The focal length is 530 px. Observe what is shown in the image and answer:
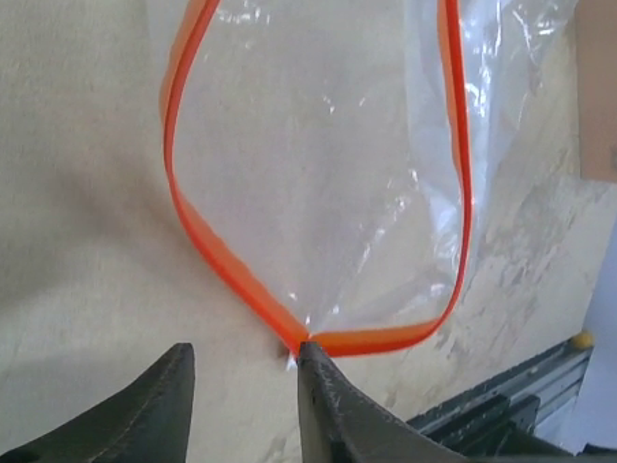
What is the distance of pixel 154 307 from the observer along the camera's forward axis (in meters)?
0.186

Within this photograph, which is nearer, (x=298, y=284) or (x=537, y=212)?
(x=298, y=284)

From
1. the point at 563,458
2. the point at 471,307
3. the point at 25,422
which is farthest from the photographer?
the point at 471,307

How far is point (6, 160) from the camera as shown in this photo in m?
0.138

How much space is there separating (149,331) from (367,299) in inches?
5.36

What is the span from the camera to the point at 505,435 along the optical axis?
1.635ft

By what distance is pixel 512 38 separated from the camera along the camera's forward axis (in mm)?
342

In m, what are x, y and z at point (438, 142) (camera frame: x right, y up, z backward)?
(0.072, 0.049, -0.304)

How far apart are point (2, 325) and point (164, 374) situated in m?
0.068

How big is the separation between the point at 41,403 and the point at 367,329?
0.563 feet

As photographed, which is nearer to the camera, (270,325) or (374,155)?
(270,325)

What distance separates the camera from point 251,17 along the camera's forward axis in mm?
188

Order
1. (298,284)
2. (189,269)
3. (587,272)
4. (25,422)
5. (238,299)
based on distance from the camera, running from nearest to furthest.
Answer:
(25,422) < (189,269) < (238,299) < (298,284) < (587,272)

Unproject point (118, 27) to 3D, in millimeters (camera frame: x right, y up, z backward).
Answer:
(-55, 59, -153)

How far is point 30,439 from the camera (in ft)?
0.529

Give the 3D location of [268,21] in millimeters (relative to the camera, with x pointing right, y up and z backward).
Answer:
(-15, 75, -194)

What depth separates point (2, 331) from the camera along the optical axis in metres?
0.147

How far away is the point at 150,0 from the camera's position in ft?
0.522

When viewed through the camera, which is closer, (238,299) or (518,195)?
(238,299)

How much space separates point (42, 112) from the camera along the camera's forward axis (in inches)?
5.62

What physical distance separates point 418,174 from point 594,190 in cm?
34.7

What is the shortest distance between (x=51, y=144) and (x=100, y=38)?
0.109ft

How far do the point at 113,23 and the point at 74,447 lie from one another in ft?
0.401
